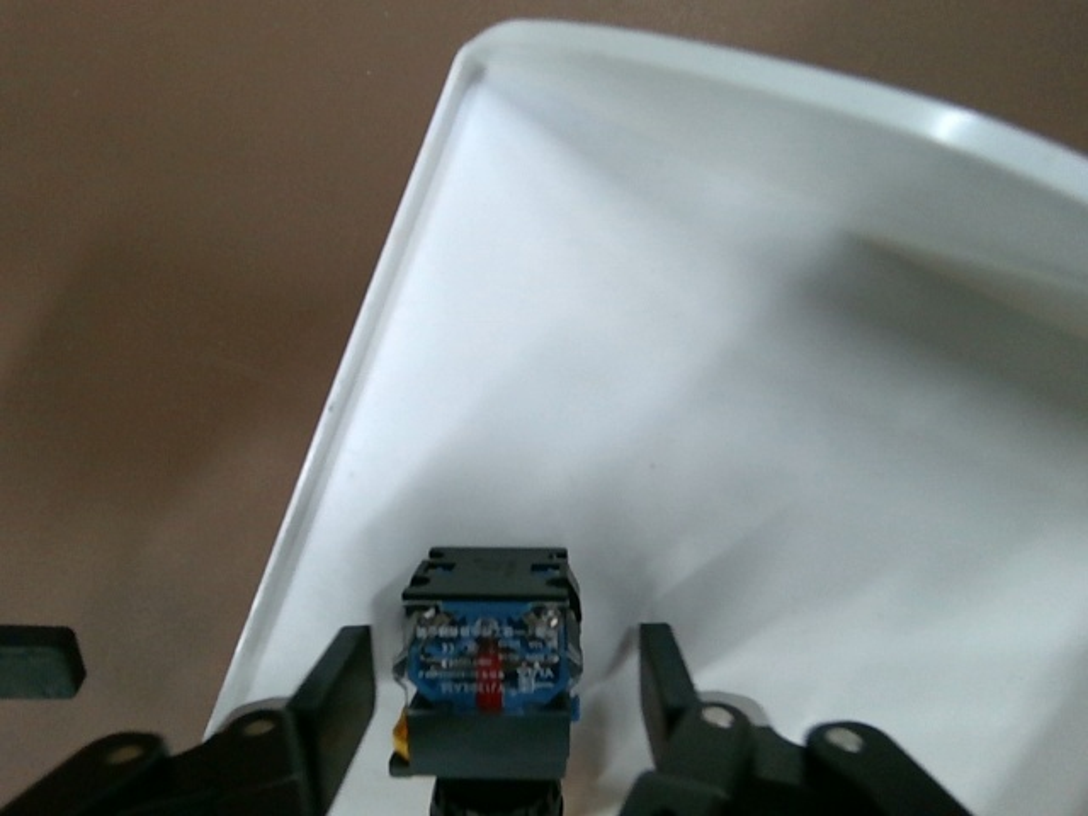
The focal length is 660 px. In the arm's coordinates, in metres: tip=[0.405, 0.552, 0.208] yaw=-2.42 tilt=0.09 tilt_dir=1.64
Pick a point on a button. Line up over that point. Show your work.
Button: pixel (490, 655)
Spot straight below the gripper: (504, 650)
Gap right in the picture ~ 0.001 m
Gap up in the picture ~ 0.019 m
Picture right, in the arm's axes = (cos(yaw), sin(yaw)) = (cos(-2.42), sin(-2.42)) = (-0.751, -0.661)
Picture up, in the arm's axes = (-sin(yaw), cos(yaw)) = (0.661, -0.751)
Move = gap right * picture right + gap up * picture up = 0.001 * (-0.751, -0.661) + 0.019 * (0.661, -0.751) = (0.012, -0.015) m
New position = tip + move = (0.405, 0.552) + (0.012, -0.015) = (0.417, 0.537) m
Length of the move = sqrt(0.012**2 + (-0.015)**2) = 0.019 m
Lined up already (within 0.02 m)? 0.019 < 0.02, so yes
